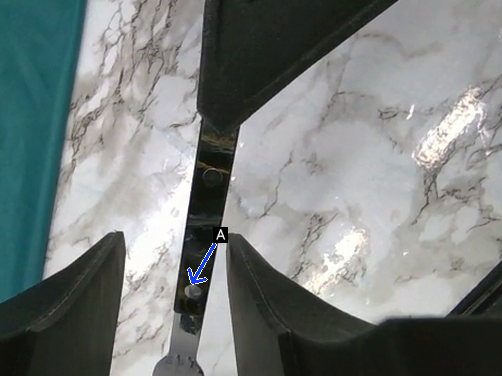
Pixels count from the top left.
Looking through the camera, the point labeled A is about sixteen centimetres away.
